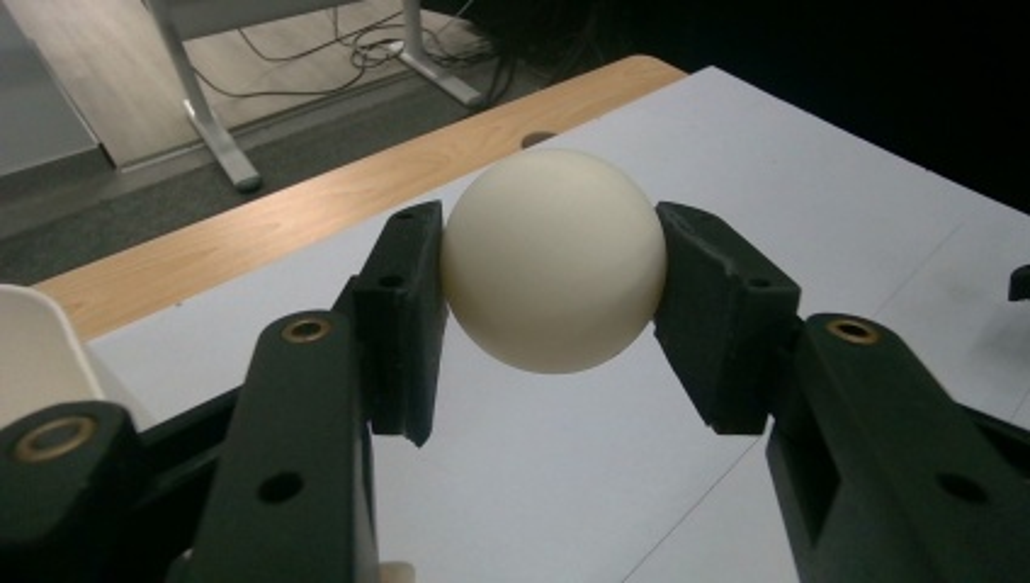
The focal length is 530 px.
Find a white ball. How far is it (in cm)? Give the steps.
Location: (555, 261)
Edge pixels: (553, 149), (553, 372)
Apparent span = 372 - 149 = 223 px
Physical span ≈ 4.5 cm
Depth = focal length · physical span / apparent span = 530 · 4.5 / 223 = 10.7 cm
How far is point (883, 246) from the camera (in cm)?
42.5
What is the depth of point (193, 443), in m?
0.072
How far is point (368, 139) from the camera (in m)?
1.660
